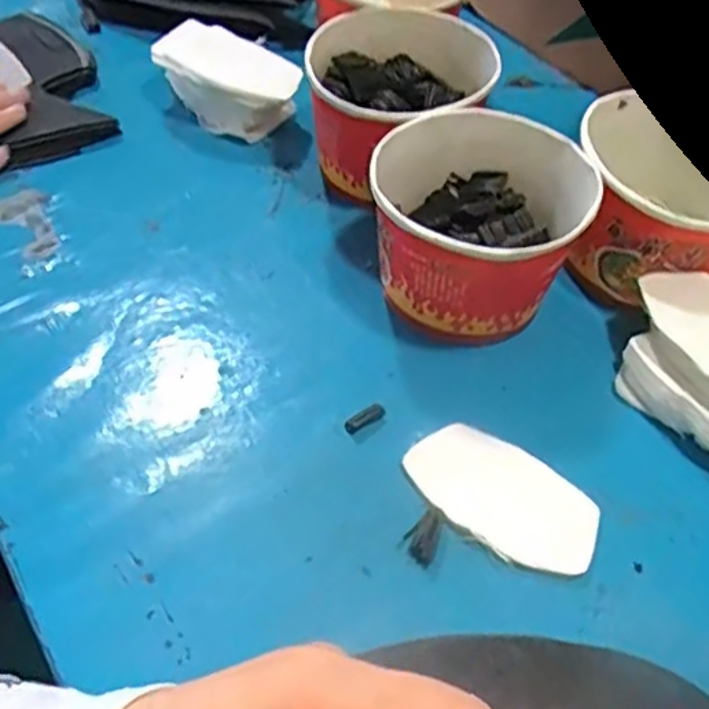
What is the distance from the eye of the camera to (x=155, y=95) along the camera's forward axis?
59.4cm

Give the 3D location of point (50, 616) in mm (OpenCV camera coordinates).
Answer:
(-129, 111, 335)

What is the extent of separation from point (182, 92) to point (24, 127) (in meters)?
0.12

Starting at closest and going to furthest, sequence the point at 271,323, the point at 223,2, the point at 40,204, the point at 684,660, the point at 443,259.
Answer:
the point at 684,660 < the point at 443,259 < the point at 271,323 < the point at 40,204 < the point at 223,2

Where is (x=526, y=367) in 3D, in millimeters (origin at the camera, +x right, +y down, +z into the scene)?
(98, 7, 444)

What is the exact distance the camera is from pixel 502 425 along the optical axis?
0.42m

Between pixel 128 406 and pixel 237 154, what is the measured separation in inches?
8.60

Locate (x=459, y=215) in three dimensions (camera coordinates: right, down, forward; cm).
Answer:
(6.1, -8.0, 45.4)

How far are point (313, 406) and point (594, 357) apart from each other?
0.17 meters

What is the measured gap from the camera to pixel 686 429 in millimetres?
406

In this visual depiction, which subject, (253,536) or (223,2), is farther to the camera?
(223,2)

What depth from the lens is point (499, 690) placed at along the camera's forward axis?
0.944 feet

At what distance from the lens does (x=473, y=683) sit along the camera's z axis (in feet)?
0.94

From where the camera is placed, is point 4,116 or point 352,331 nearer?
point 352,331

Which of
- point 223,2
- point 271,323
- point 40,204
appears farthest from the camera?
point 223,2

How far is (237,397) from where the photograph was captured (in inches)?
16.14

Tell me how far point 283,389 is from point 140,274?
0.391 ft

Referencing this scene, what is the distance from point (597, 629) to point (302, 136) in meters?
0.39

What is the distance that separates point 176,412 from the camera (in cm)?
40.1

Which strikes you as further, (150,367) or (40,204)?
(40,204)

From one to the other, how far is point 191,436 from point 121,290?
0.11m

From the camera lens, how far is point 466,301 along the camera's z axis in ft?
1.37

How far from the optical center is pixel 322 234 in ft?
1.65
